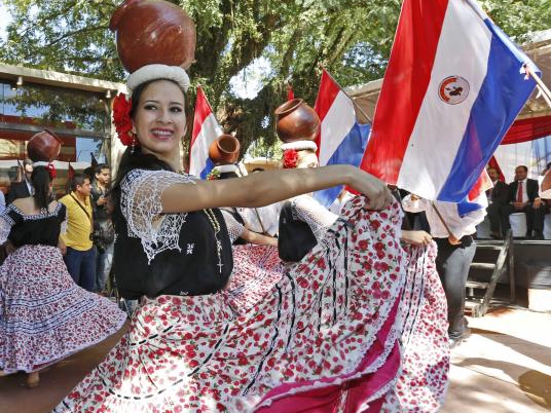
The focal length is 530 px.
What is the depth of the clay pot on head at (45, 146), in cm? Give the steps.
Edges: (26, 146), (61, 146)
Real size ≈ 30.7 cm
Size in pixels = 61 - 26 = 35 px
Distance from the camera = focal length × real size / size in pixels = 530 × 30.7 / 35 = 464.9 cm
